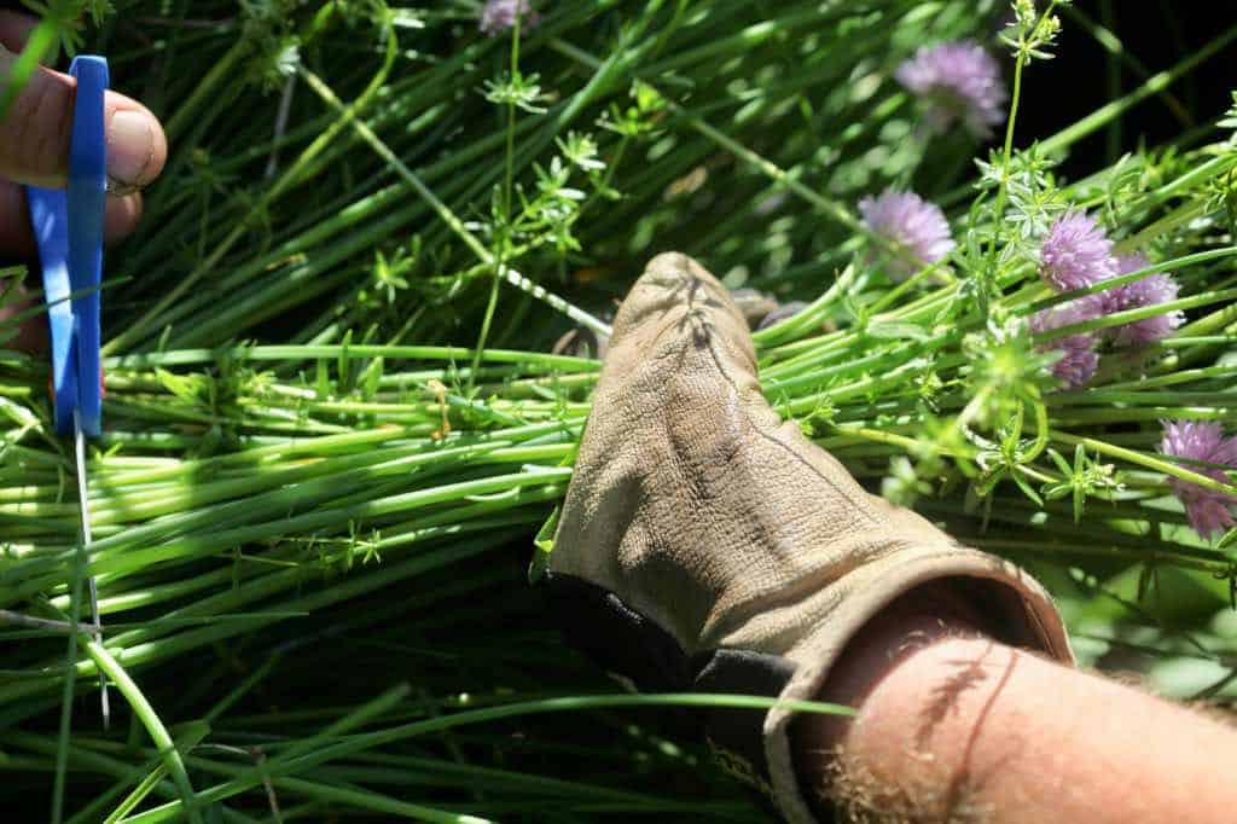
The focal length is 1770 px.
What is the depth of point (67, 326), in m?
0.467
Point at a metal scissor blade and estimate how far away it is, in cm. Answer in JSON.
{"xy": [86, 544], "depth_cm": 44.2}
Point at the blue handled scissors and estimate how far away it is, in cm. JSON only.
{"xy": [75, 282], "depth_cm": 45.9}
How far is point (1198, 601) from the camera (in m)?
0.539
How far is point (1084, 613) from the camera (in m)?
0.537
